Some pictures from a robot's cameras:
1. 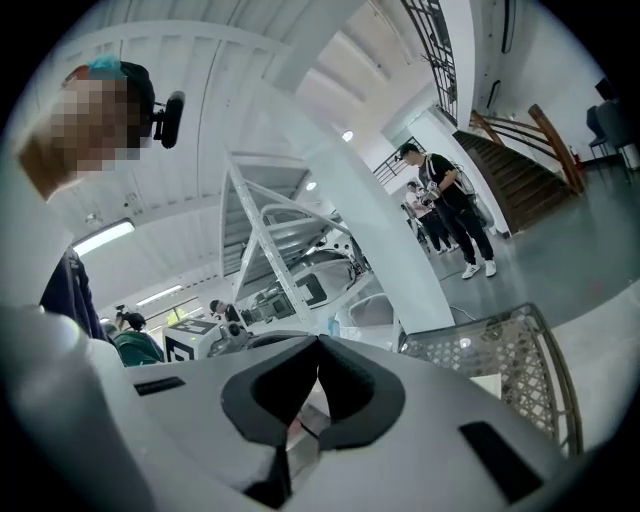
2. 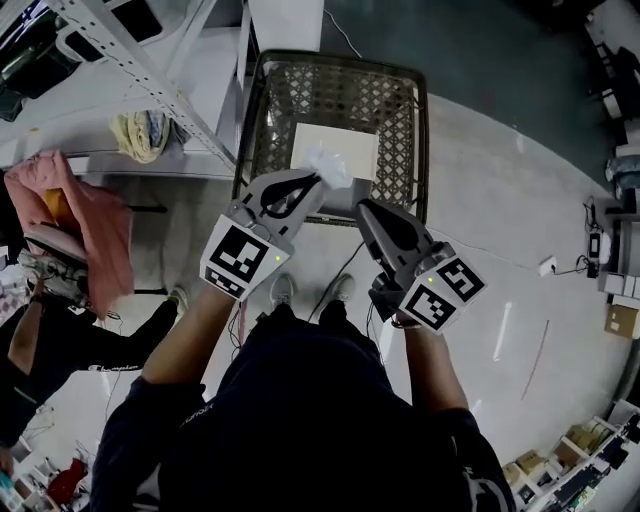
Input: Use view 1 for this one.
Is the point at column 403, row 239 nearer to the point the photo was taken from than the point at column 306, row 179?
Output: Yes
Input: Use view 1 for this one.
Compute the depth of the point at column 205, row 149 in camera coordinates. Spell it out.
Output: One hundred fourteen centimetres
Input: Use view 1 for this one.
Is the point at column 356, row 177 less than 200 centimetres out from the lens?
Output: Yes
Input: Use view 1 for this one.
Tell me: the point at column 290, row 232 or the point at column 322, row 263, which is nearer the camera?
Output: The point at column 322, row 263
